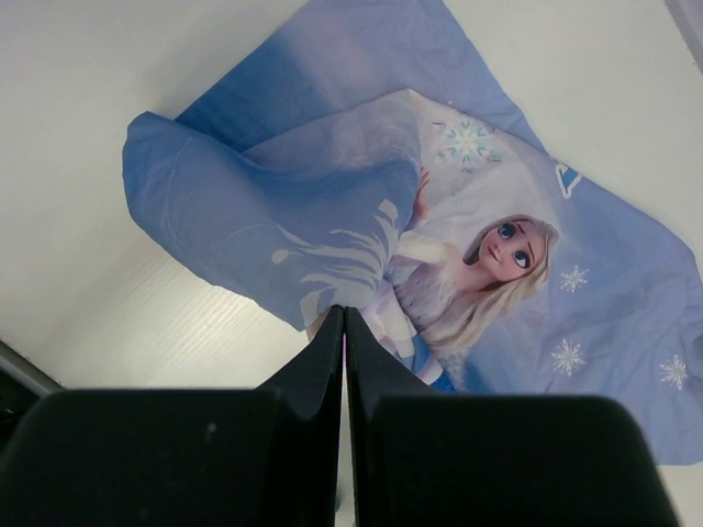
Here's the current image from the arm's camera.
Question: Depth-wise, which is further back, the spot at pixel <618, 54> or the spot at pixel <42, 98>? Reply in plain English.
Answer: Of the pair the spot at pixel <618, 54> and the spot at pixel <42, 98>, the one farther out is the spot at pixel <618, 54>.

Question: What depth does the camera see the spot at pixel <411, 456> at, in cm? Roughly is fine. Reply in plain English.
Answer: By my estimate, the spot at pixel <411, 456> is 3 centimetres from the camera.

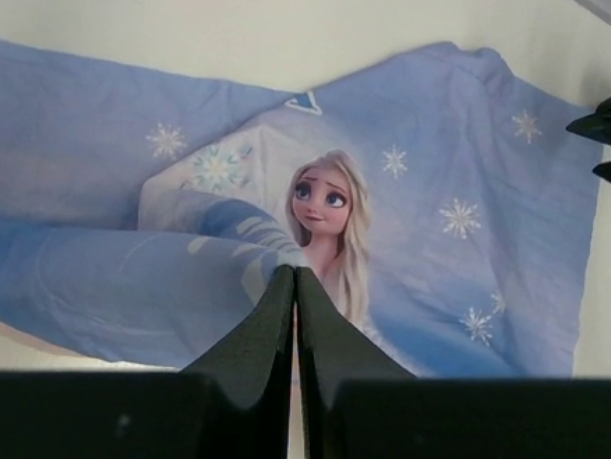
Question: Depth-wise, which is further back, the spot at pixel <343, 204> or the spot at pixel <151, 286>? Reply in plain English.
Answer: Of the pair the spot at pixel <343, 204> and the spot at pixel <151, 286>, the one farther out is the spot at pixel <343, 204>.

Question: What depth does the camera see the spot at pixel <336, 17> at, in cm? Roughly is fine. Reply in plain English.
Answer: By my estimate, the spot at pixel <336, 17> is 56 centimetres from the camera.

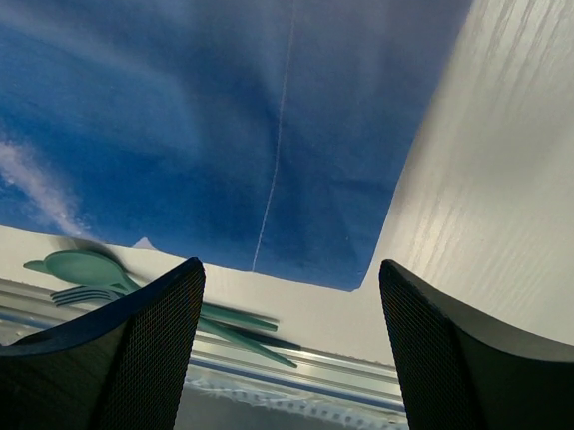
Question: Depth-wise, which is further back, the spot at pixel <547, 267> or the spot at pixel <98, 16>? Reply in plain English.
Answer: Of the pair the spot at pixel <547, 267> and the spot at pixel <98, 16>, the one farther out is the spot at pixel <547, 267>.

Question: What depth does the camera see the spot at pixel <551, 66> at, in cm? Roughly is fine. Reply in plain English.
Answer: By my estimate, the spot at pixel <551, 66> is 11 centimetres from the camera.

